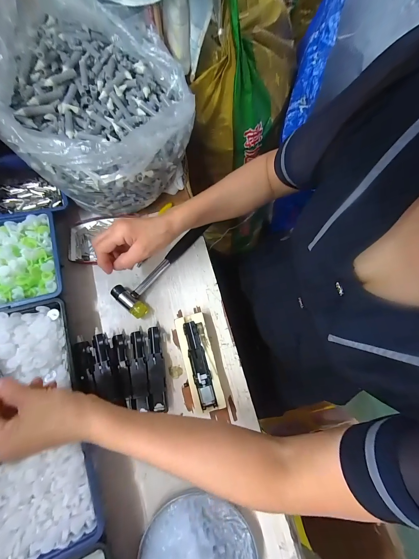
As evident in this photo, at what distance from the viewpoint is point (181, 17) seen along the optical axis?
31.0 cm

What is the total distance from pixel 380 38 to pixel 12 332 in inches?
34.18

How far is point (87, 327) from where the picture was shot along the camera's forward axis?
1.235 ft

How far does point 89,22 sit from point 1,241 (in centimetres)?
32.4

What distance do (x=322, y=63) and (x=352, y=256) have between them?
41.8 cm

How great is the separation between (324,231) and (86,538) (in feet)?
1.417

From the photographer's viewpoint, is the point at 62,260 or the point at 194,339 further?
the point at 62,260

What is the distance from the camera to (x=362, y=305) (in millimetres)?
222

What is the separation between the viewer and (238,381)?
35.8 cm

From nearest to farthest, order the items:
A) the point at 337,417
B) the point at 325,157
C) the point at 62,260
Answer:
the point at 325,157, the point at 62,260, the point at 337,417

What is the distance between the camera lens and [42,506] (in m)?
0.263

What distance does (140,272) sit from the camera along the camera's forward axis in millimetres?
396

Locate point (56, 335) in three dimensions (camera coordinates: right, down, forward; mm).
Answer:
(-211, 77, 319)

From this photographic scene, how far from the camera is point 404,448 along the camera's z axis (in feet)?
0.573

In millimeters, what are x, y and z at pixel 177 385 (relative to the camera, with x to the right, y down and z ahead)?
(-49, 161, 353)

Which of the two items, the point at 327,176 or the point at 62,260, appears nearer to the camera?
the point at 327,176

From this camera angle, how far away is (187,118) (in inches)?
12.54

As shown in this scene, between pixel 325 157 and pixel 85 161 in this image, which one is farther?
pixel 85 161

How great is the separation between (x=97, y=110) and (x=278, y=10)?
359 millimetres

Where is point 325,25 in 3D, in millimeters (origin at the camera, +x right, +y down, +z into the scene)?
(212, -462, 423)

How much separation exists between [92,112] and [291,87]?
1.250ft

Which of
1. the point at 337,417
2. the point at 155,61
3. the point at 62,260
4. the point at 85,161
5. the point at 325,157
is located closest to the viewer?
the point at 325,157

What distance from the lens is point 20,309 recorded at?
31.8cm
